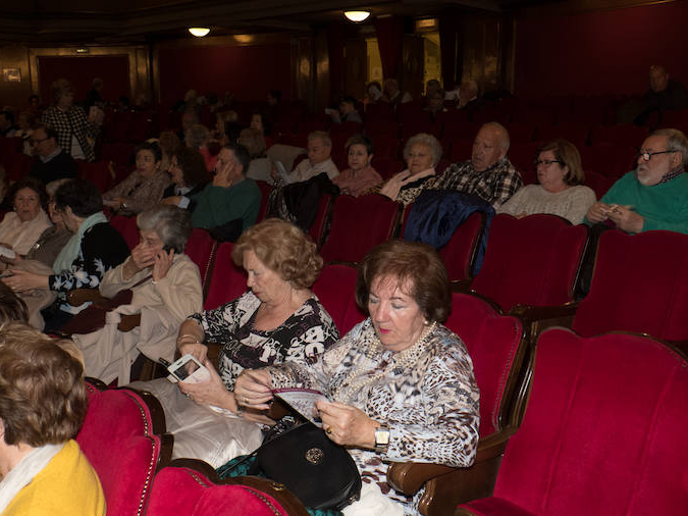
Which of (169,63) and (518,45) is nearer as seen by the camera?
(518,45)

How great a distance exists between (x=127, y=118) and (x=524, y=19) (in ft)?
22.2

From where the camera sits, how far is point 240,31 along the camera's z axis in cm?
1516

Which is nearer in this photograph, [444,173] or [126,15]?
[444,173]

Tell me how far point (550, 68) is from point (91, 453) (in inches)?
439

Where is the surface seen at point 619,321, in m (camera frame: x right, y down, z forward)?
(1.11, 0.26, 2.93)

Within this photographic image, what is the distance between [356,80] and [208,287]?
1164cm

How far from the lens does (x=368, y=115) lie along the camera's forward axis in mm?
10382

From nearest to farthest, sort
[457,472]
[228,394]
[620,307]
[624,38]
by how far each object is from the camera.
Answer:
1. [457,472]
2. [228,394]
3. [620,307]
4. [624,38]

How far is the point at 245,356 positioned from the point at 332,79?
480 inches

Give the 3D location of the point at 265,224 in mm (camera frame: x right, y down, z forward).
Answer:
(-282, -119, 2530)

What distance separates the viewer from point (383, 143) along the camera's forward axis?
7.55 meters

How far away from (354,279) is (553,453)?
1.08 metres

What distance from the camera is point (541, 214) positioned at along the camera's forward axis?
11.0 ft

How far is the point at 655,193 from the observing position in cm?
361

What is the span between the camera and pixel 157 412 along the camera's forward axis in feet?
5.27

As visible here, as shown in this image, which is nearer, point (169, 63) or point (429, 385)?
point (429, 385)

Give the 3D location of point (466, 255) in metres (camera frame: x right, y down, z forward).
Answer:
(0.62, -0.01, 3.62)

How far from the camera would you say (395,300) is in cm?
195

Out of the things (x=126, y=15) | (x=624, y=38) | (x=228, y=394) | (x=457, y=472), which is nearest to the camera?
(x=457, y=472)

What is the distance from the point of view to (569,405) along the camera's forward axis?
6.00ft

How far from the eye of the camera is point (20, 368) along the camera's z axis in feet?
4.72

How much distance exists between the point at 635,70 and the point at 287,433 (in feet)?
34.1
